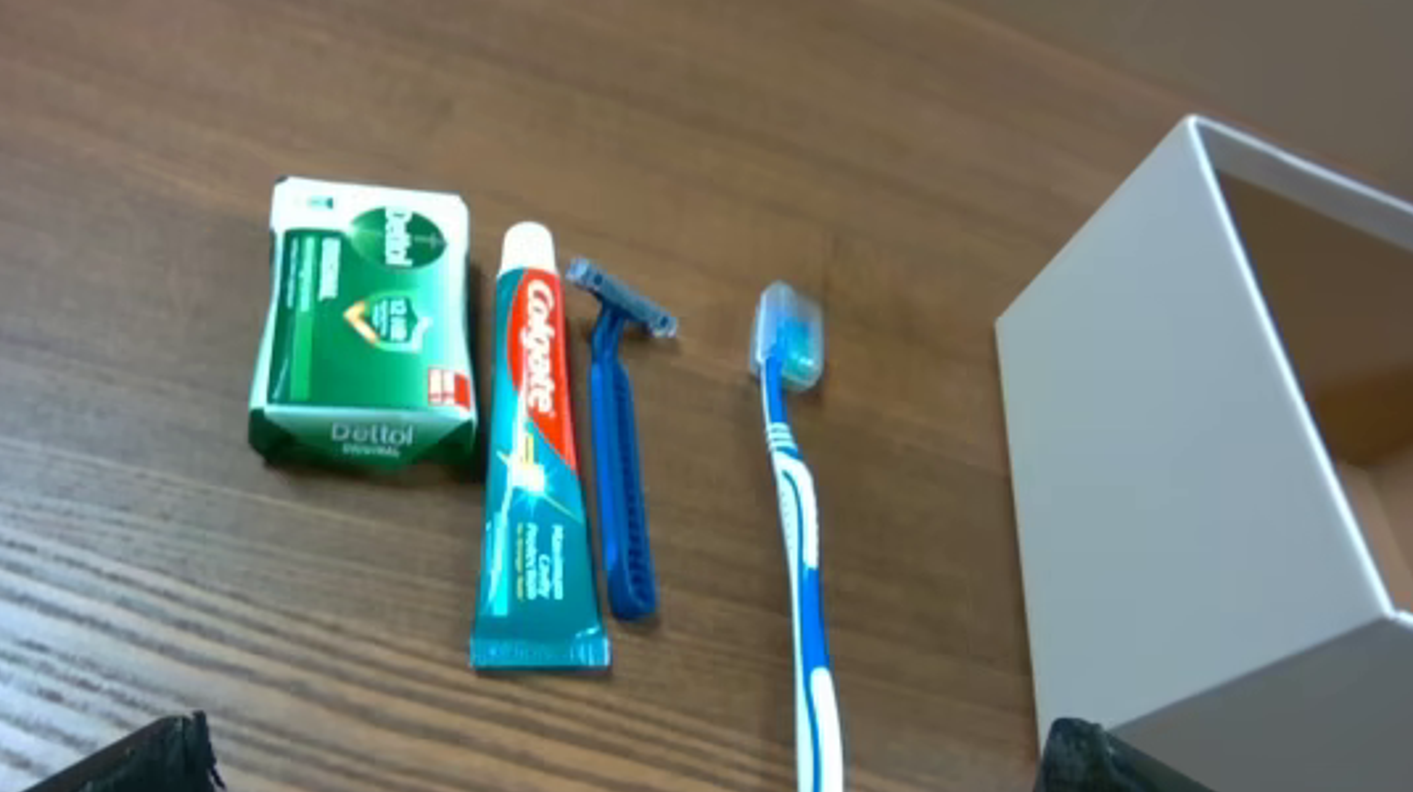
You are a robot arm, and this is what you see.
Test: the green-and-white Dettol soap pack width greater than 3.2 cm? Yep.
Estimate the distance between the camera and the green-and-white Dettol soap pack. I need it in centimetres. 21.4 cm.
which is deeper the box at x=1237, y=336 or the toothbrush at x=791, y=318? The toothbrush.
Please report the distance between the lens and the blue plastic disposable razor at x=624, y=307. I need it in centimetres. 27.8 cm.
